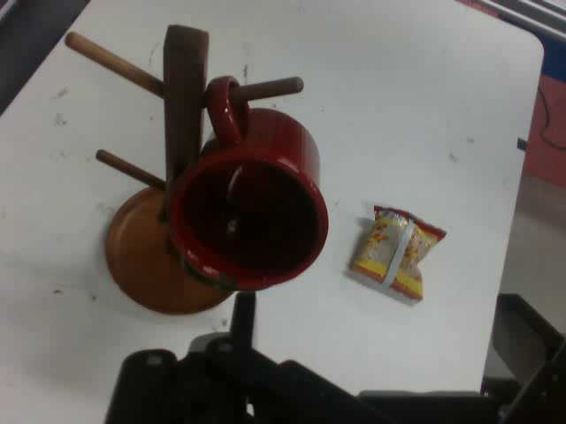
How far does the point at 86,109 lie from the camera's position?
60.9 centimetres

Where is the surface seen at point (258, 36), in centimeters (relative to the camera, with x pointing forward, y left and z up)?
(70.0, 3.2, 22.9)

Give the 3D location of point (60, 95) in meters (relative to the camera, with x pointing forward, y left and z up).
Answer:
(0.609, 0.252, 0.131)

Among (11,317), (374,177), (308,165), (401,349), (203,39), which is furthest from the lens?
(374,177)

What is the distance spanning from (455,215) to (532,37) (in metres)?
0.342

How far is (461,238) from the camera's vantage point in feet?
2.080

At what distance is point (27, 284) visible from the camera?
522mm

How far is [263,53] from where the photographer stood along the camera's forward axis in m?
0.691

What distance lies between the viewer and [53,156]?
0.580 meters

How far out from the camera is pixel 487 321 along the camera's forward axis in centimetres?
59.8

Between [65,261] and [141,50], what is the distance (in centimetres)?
27.8

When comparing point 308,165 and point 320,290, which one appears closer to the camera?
point 308,165

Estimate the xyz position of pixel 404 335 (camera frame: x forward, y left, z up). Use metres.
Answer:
(0.572, -0.129, -0.132)

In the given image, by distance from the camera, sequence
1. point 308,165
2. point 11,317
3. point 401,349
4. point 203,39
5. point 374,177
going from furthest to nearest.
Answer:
point 374,177
point 401,349
point 11,317
point 308,165
point 203,39

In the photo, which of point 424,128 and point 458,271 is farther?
point 424,128

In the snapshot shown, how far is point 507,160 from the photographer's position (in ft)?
2.275

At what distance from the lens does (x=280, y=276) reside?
1.133ft

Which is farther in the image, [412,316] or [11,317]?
[412,316]

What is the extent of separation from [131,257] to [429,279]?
1.066 feet

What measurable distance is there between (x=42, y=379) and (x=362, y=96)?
48.4 centimetres

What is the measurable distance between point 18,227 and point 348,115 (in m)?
0.399

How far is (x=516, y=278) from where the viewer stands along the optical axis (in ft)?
4.286

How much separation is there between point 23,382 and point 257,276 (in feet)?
0.909
